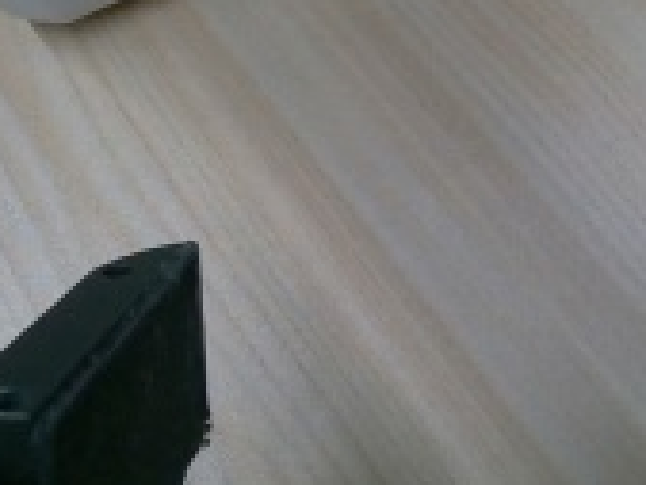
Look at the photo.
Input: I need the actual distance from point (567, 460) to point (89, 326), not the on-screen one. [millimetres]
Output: About 85 millimetres.
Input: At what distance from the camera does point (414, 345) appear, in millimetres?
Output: Looks like 141 millimetres.
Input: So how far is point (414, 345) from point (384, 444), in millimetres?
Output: About 17 millimetres.
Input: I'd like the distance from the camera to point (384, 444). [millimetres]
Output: Depth: 136 millimetres.
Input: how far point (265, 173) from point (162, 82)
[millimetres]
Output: I get 30 millimetres.
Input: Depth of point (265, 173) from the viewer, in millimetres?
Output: Approximately 158 millimetres.
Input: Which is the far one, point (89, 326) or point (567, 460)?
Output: Point (567, 460) sits farther back.
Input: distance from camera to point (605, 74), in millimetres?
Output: That's 155 millimetres.
